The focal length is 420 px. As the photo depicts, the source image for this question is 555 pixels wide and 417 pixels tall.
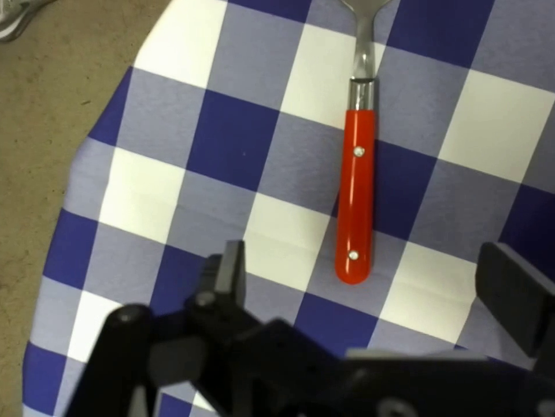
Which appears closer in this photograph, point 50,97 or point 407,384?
point 407,384

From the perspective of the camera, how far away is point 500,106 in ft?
0.651

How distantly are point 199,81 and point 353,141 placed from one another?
3.38 inches

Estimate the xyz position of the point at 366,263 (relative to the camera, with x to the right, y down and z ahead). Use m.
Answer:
(0.044, 0.027, 0.209)

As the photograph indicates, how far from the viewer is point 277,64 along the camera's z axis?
0.696 ft

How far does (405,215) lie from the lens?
21.3 centimetres

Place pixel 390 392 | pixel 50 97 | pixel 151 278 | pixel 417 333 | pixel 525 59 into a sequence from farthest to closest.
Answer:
pixel 50 97 → pixel 151 278 → pixel 417 333 → pixel 525 59 → pixel 390 392

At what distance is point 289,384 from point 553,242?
0.588 ft

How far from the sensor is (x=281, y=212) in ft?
0.733

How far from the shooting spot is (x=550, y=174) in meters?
0.199

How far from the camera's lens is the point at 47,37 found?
97.0 centimetres

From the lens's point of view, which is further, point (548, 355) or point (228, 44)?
point (228, 44)

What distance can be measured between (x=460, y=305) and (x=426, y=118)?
0.096 m

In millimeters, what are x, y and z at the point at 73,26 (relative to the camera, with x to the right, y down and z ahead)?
(-460, -408, 956)

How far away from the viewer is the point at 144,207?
0.236 metres

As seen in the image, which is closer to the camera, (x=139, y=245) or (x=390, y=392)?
(x=390, y=392)

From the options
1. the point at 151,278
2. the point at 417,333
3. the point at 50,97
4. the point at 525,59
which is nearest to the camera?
the point at 525,59

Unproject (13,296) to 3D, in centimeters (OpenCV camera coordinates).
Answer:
(-68.9, 23.0, 111.0)

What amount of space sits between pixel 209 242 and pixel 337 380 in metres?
0.159

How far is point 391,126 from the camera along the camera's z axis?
8.18 inches

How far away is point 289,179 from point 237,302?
0.111m

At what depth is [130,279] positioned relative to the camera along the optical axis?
0.802 ft

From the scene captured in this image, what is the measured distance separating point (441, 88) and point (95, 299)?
221mm
